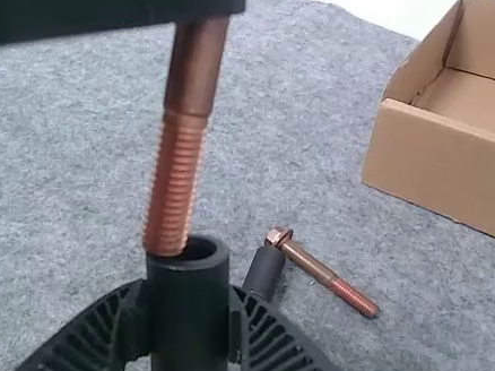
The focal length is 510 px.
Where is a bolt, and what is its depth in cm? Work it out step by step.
Position in the image: (279, 236)
Edge pixels: (270, 231), (379, 311)
Span in the image = √((379 - 270)² + (311 - 231)²) = 135 px
Physical span ≈ 7.5 cm
Distance = focal length · physical span / span in the image = 510 · 7.5 / 135 = 28.3 cm
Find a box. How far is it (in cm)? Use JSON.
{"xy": [468, 144], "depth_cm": 29.1}
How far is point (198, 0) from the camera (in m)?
0.08
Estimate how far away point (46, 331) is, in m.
0.28
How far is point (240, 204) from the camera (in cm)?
34.1
